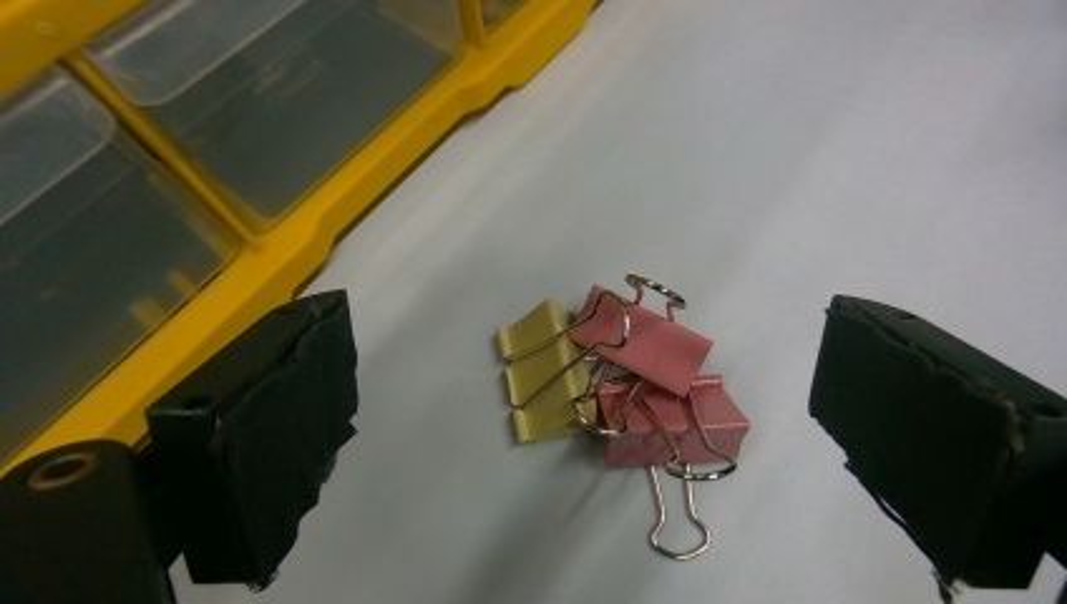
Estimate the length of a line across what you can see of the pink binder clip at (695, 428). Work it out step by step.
Physical span ≈ 3.8 cm
Opposite edges: (617, 434), (748, 425)
Apparent span = √((748 − 617)² + (434 − 425)²) = 131 px
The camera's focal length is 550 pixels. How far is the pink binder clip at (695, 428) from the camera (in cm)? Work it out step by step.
Distance from the camera = focal length × physical span / apparent span = 550 × 3.8 / 131 = 16.0 cm
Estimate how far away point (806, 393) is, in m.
0.18
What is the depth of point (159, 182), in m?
0.15
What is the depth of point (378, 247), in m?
0.22
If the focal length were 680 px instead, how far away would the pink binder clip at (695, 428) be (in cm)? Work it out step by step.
Distance from the camera = focal length × physical span / apparent span = 680 × 3.8 / 131 = 19.7 cm
